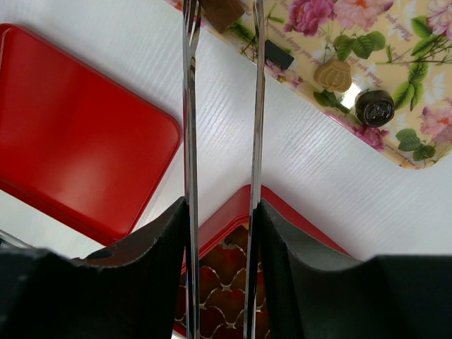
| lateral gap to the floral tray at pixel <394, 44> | right by 12.7cm |
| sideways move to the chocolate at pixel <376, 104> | right by 11.8cm |
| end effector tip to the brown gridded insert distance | 14.6cm |
